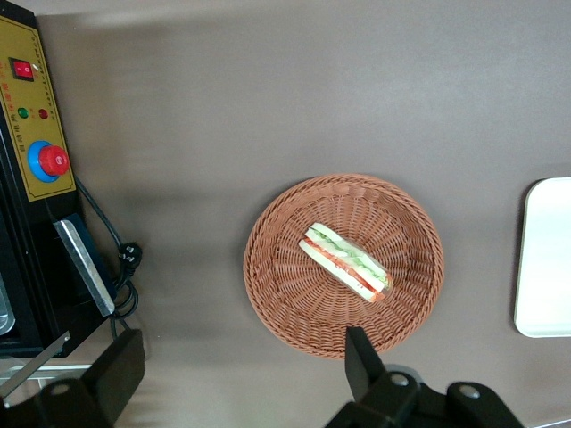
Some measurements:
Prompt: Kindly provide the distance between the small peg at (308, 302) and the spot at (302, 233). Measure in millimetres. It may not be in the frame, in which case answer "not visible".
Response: not visible

